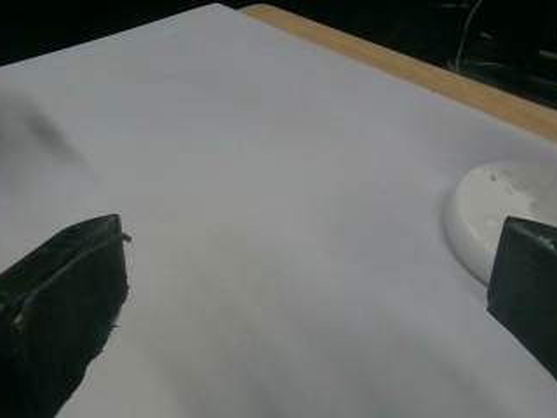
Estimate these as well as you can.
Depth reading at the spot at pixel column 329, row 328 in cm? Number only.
22.5
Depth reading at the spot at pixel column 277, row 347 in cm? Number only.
21.7
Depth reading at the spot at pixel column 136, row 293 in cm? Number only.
24.0
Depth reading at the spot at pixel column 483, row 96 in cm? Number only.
44.8
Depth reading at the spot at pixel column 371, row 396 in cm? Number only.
19.8
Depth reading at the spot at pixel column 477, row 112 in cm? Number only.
39.1
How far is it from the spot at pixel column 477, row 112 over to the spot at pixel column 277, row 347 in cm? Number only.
32.2
